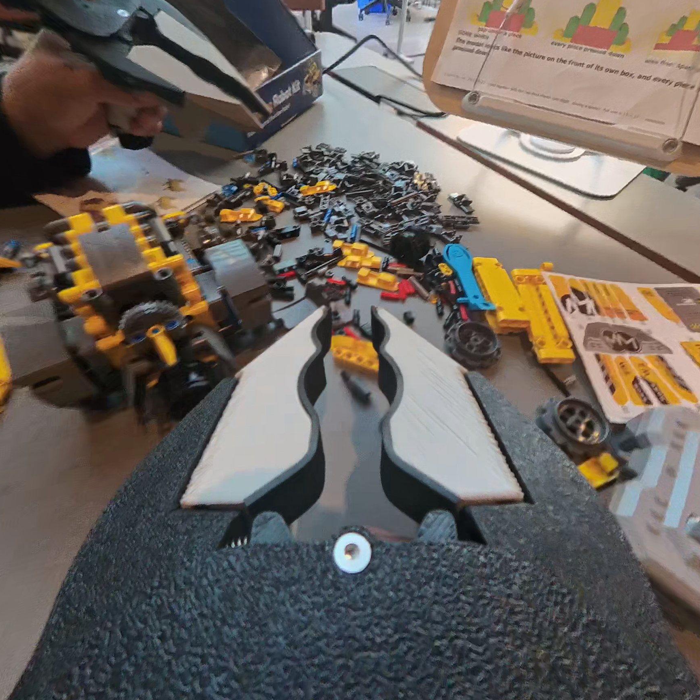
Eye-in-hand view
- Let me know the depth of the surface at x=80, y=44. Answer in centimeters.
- Around 22.6 cm
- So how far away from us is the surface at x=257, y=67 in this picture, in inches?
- Around 16.2 in
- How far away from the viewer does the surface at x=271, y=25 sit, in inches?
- Around 15.1 in
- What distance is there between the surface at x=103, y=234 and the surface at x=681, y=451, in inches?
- Around 12.5 in
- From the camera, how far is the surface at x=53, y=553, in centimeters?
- Around 16.3 cm
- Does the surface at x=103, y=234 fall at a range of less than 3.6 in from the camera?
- No
